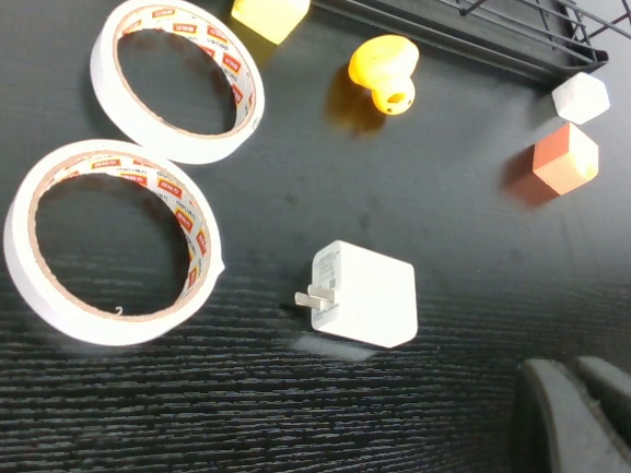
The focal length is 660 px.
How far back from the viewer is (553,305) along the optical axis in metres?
0.507

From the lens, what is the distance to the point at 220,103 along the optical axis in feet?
1.283

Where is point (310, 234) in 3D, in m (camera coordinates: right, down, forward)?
(-0.003, -0.001, 0.392)

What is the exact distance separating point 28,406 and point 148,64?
19.6cm

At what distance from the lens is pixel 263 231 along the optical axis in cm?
37.2

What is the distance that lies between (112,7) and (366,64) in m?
0.168

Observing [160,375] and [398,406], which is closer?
[160,375]

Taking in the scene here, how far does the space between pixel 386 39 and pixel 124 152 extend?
22.1 cm

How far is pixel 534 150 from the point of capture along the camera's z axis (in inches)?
22.82

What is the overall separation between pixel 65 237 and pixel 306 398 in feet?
0.475

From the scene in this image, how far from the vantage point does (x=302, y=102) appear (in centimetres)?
43.5

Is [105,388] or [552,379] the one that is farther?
[105,388]

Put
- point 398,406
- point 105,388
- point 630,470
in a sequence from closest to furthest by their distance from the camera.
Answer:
point 630,470 < point 105,388 < point 398,406

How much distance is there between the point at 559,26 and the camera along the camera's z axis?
678 millimetres

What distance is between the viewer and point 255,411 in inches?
12.80

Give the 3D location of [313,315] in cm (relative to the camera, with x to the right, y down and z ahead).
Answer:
(-0.1, 4.3, 35.9)

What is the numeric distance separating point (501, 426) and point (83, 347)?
26.6 cm

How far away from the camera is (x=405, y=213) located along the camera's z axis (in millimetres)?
450

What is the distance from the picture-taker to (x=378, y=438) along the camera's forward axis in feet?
1.187

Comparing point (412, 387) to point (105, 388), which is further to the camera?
point (412, 387)

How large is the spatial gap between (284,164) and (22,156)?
0.494 feet

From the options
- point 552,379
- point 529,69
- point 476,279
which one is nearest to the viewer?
point 552,379

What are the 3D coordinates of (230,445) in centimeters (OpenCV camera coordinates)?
(-4.0, 9.8, 31.1)
